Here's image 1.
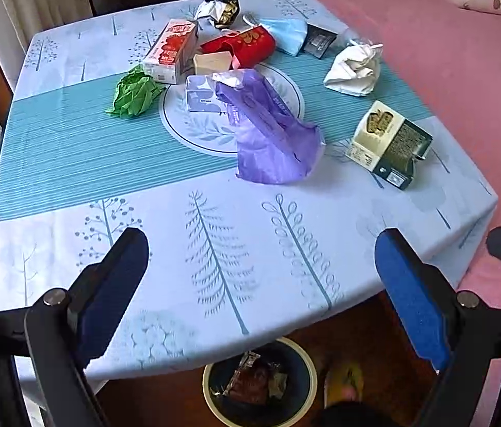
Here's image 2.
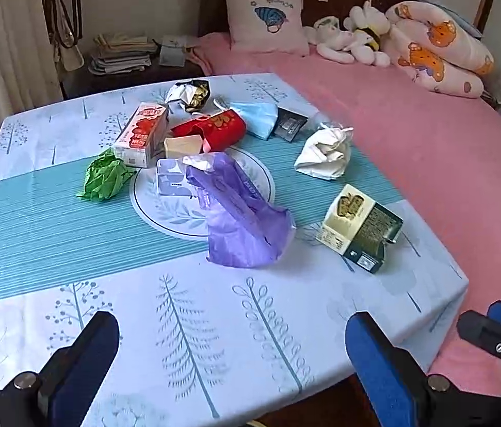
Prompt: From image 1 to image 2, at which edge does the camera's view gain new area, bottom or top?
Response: top

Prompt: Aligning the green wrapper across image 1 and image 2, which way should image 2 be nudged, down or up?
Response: up

